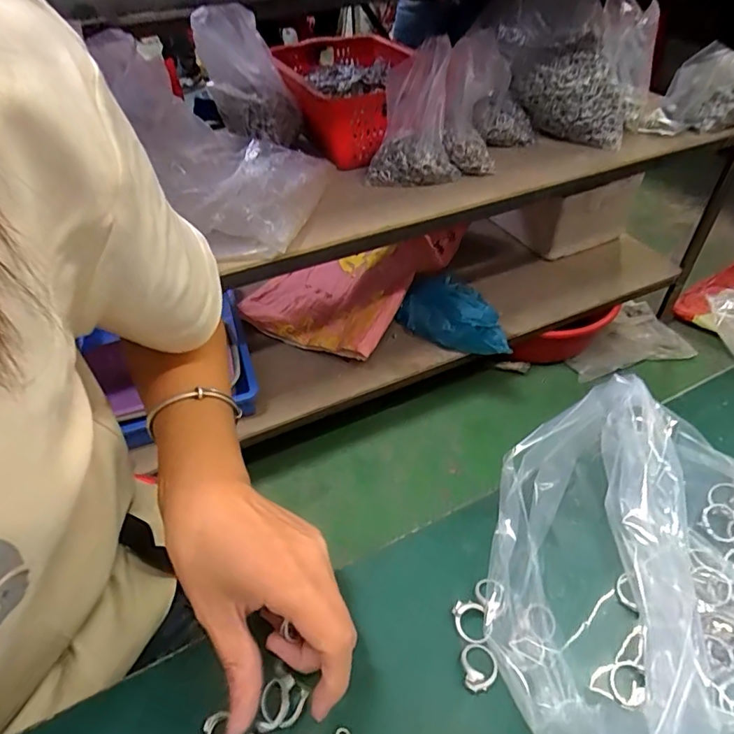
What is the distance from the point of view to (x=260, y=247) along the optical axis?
30.22 inches

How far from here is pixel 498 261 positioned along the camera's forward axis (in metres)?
1.392

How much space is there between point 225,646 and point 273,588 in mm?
42

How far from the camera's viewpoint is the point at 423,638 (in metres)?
0.265

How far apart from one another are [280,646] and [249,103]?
1.032 metres

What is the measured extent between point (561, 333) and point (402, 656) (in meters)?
1.086

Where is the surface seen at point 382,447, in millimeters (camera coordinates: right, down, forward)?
(40, 212, 1280)

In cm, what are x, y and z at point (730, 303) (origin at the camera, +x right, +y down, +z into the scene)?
(28.2, -5.0, 37.6)

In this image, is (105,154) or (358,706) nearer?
(105,154)

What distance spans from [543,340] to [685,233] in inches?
35.14

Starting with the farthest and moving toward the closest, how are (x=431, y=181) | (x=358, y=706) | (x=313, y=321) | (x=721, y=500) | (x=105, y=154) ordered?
(x=313, y=321)
(x=431, y=181)
(x=721, y=500)
(x=358, y=706)
(x=105, y=154)

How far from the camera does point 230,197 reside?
2.912 feet

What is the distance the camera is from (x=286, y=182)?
0.892 m

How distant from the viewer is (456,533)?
304mm

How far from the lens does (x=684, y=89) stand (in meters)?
0.985

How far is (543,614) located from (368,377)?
838mm

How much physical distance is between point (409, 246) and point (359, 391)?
1.374 ft

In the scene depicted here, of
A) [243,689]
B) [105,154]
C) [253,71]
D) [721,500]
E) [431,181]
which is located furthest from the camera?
[253,71]

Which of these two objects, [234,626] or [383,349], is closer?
[234,626]

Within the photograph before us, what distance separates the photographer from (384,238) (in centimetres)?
81.3

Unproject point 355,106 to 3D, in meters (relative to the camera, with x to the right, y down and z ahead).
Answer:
(-0.023, -0.513, 0.955)

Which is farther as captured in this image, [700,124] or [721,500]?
[700,124]

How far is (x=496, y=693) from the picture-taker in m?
0.248
